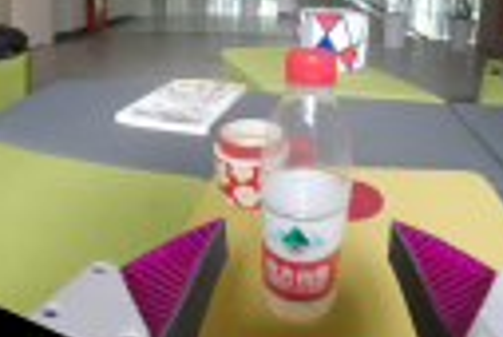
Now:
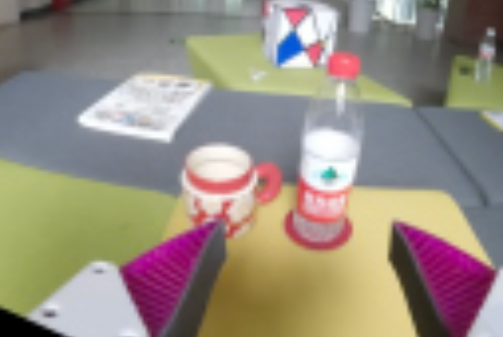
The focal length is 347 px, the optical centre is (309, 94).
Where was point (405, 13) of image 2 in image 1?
[439, 29]
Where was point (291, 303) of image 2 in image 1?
hidden
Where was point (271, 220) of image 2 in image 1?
hidden
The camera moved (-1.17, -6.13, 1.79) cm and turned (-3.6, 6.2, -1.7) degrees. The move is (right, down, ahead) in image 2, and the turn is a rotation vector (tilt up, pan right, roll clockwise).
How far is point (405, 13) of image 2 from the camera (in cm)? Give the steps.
In image 1: (439, 29)
Lens distortion: too large to triangulate
Depth ≈ 557.8 cm
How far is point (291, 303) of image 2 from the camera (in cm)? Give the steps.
In image 1: hidden, so can't triangulate
Depth ≈ 31.6 cm
